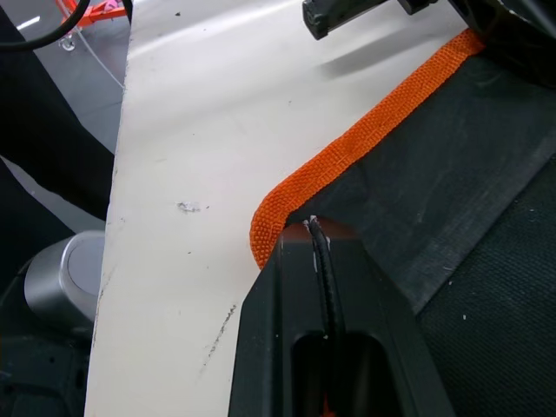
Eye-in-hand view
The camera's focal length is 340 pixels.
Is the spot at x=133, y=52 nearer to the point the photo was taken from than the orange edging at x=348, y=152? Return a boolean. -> false
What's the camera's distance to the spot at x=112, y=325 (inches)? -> Depth: 4.3 inches.
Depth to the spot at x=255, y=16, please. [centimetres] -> It's roughly 20.7 centimetres from the lens.
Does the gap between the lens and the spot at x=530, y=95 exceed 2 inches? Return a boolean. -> true
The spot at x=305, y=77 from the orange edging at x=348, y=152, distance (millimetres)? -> Best guess: 59 millimetres.
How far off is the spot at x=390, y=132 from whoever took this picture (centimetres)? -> It's 11.8 centimetres away.
